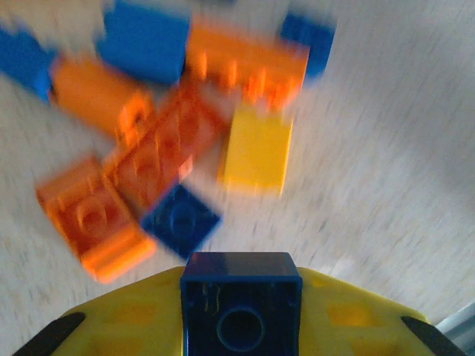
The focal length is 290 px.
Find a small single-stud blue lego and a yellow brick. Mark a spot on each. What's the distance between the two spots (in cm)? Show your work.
Small single-stud blue lego: at (241, 297), depth ~ 7.5 cm
Yellow brick: at (254, 159), depth ~ 14.7 cm
Difference in the image plane ~ 4.1 cm
Depth difference = 14.7 - 7.5 = 7.2 cm
Distance = sqrt(difference in the image plane**2 + depth difference**2) = sqrt(4.1**2 + 7.2**2) = 8.3 cm
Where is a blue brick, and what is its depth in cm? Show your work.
Position in the image: (144, 44)
Edges: (106, 34), (185, 52)
Apparent size = sqrt((185 - 106)**2 + (52 - 34)**2) = 81 px
Physical size ~ 3.8 cm
Depth = focal length * physical size / apparent size = 290 * 3.8 / 81 = 13.6 cm
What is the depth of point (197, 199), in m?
0.150
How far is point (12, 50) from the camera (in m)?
0.129
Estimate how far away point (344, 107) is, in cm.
19.2
